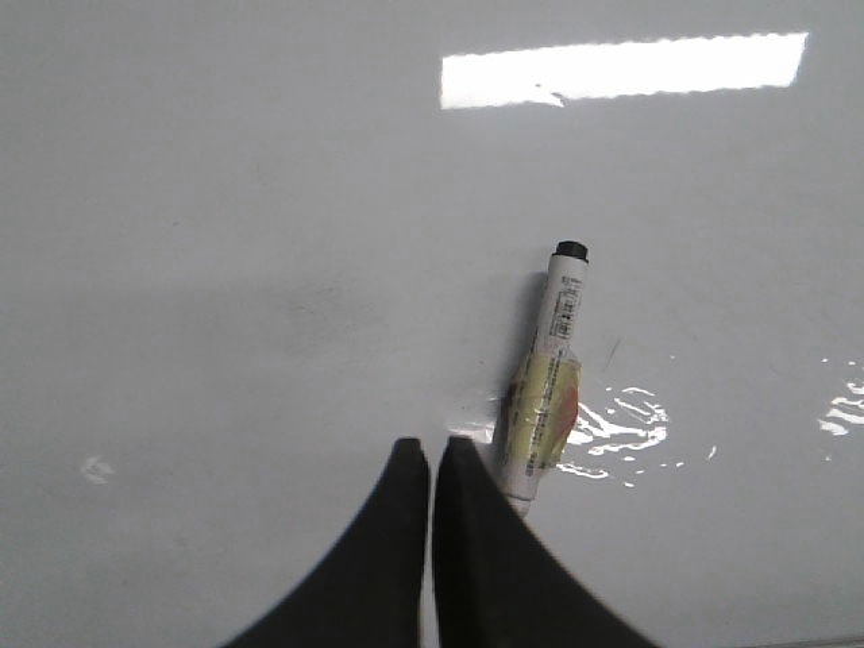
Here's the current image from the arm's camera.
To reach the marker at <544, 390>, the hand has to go right.
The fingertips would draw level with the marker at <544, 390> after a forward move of 0.13 metres.
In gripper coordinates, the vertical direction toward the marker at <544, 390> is down.
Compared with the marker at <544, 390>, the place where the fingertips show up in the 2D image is lower.
